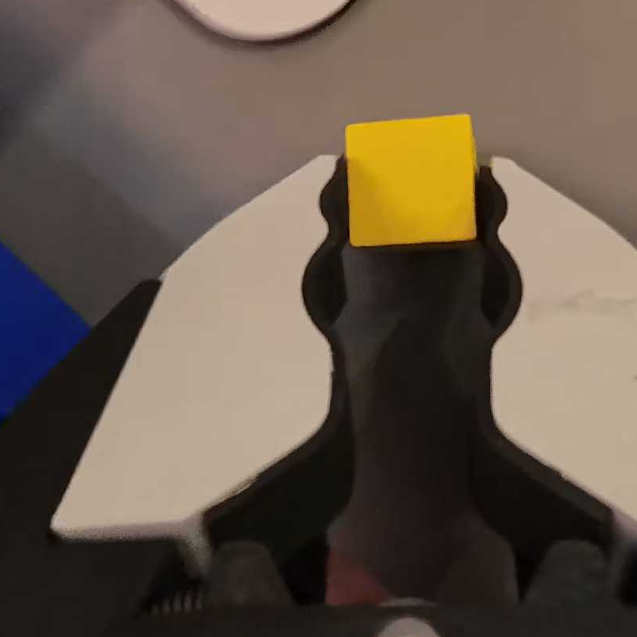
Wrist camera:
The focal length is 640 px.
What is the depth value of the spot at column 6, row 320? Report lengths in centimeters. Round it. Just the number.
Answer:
15
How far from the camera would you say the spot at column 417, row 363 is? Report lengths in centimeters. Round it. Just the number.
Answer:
15
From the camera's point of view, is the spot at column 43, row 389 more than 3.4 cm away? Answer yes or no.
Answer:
yes
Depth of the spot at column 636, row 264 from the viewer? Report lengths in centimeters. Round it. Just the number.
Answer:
9
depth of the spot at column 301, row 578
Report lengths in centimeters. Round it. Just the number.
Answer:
16
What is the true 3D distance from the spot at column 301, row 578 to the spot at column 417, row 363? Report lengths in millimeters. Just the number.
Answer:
56
